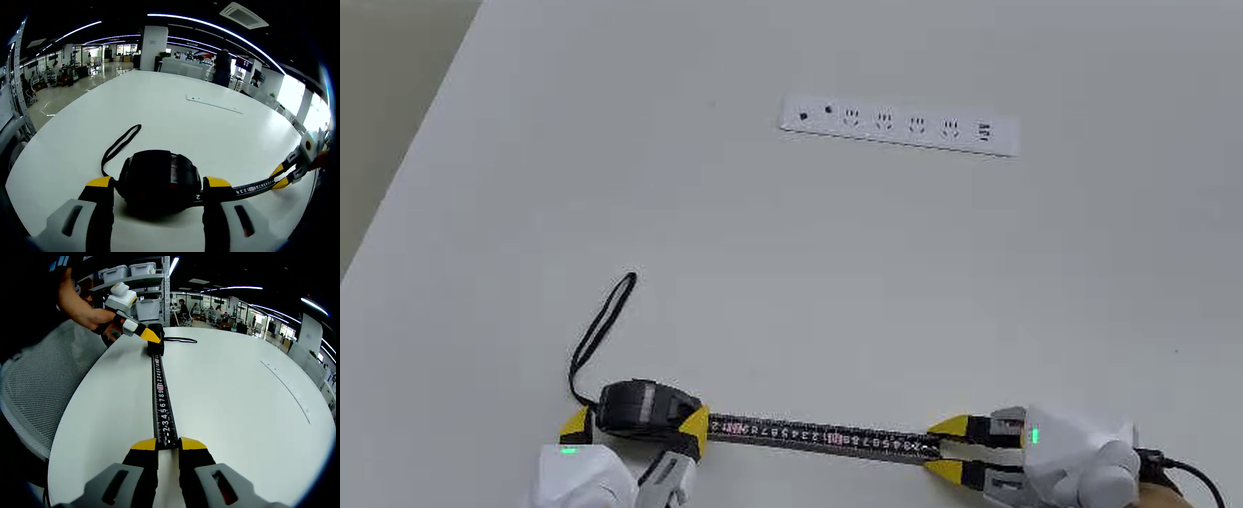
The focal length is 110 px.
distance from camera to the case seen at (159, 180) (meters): 0.073
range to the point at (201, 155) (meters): 0.207
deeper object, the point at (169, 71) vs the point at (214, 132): point at (169, 71)
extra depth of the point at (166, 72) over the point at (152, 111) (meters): 0.665
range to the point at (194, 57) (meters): 4.577
